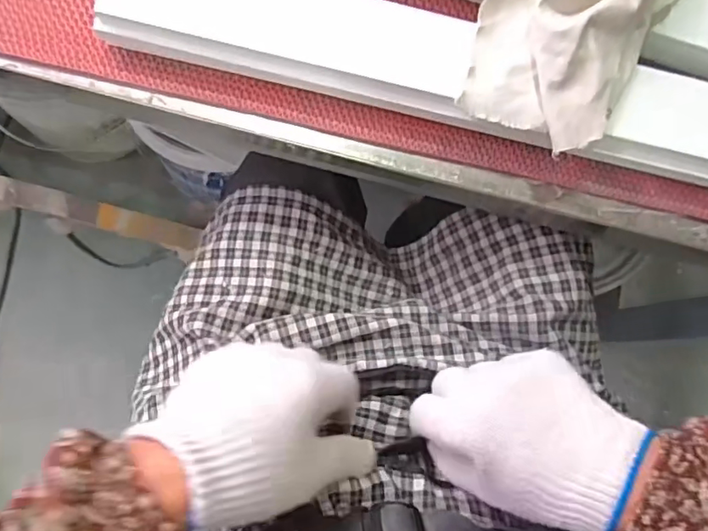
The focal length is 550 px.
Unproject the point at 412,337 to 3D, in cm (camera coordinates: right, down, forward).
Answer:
(4.3, 5.5, 41.7)

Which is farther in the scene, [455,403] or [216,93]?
[216,93]

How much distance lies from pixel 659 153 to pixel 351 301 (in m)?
0.262

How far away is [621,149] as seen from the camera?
0.395 meters

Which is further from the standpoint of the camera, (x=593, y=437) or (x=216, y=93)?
(x=216, y=93)

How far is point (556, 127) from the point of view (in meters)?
0.382

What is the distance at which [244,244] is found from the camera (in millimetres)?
469

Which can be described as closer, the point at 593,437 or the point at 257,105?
the point at 593,437

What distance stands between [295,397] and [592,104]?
278mm

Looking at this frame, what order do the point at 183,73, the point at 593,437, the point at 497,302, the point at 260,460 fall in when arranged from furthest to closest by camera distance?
the point at 497,302 > the point at 183,73 > the point at 593,437 > the point at 260,460

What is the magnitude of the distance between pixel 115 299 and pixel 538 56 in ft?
3.047

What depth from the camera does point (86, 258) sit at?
3.416ft

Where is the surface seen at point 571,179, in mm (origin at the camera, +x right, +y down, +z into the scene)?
(163, -64, 424)

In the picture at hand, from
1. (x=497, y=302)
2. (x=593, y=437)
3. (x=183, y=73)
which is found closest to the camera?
(x=593, y=437)

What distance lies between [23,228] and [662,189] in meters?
1.038

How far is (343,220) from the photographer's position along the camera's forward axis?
50.7 centimetres

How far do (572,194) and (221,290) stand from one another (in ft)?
0.949

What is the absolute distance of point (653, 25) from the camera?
0.409 meters

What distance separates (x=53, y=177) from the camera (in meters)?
1.031

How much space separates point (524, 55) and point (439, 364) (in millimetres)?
222

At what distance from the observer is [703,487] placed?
0.266 meters

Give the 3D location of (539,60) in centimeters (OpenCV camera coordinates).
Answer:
(12.4, -13.7, 38.1)

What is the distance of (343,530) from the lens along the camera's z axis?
12.20 inches
